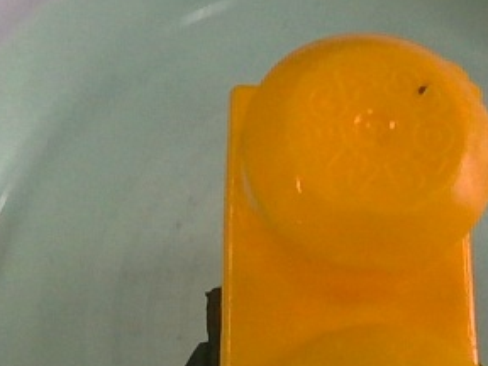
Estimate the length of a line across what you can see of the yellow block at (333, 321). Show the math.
True size ≈ 2.7 cm
Edge pixels: (224, 321), (473, 321)
Size in the image = 473 − 224 = 249 px
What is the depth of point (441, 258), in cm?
7.5
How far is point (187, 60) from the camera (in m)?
0.158
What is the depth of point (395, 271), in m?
0.073
